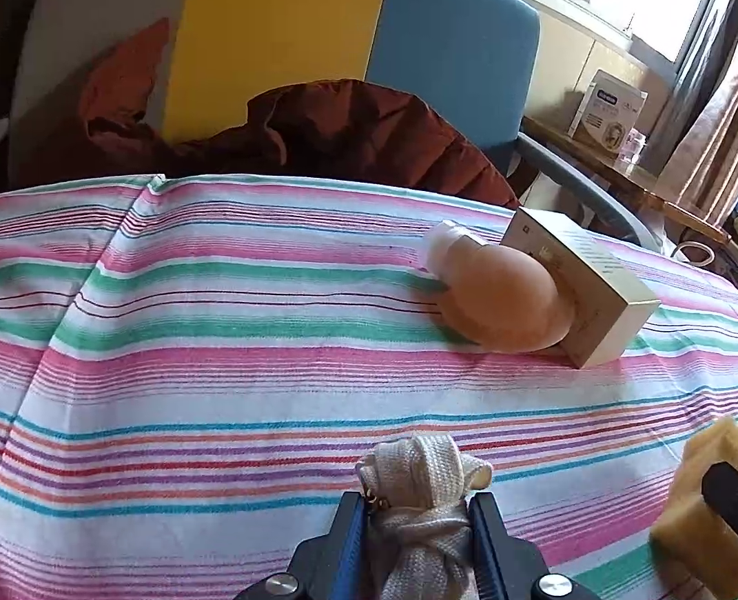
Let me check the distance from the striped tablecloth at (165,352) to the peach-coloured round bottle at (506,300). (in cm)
15.5 cm.
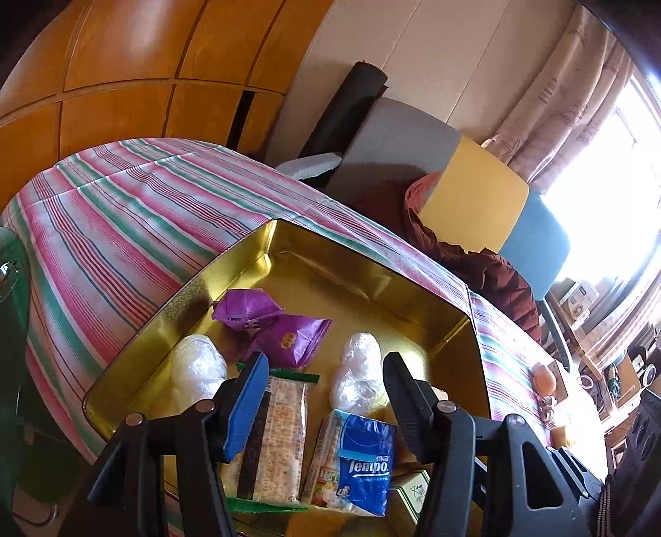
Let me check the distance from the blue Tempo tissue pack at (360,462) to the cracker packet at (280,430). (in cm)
5.6 cm.
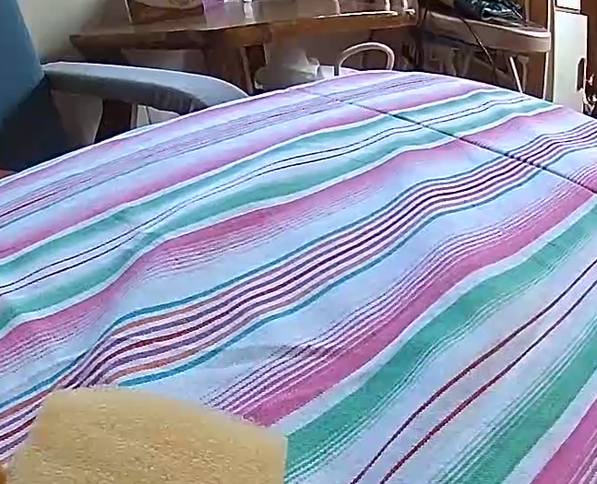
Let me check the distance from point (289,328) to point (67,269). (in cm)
11.1 cm.
